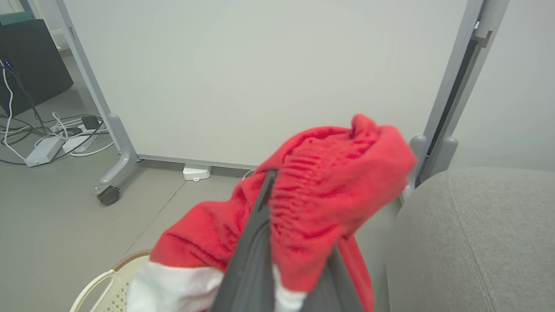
Checking: how far is the dark cabinet at pixel 23,60 from my camera right now?
1) 360 cm
2) 144 cm
3) 91 cm
4) 228 cm
-> 2)
Q: distance between pixel 235,31 and pixel 240,75?
1) 7 cm
2) 10 cm
-> 2)
Let me know the depth of pixel 322,37.
1) 26 cm
2) 54 cm
-> 2)
In this picture, how far from the camera is pixel 251,56?
1) 13 cm
2) 60 cm
3) 28 cm
-> 2)
Pixel 251,56 to the dark cabinet at pixel 23,60, how far?
1) 172 cm
2) 84 cm
-> 1)
